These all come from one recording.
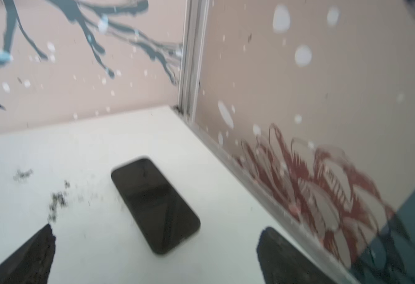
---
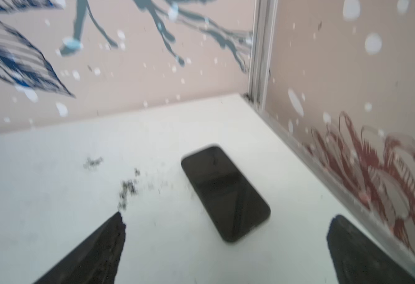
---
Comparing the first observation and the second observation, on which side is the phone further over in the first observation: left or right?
left
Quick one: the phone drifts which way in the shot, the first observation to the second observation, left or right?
right
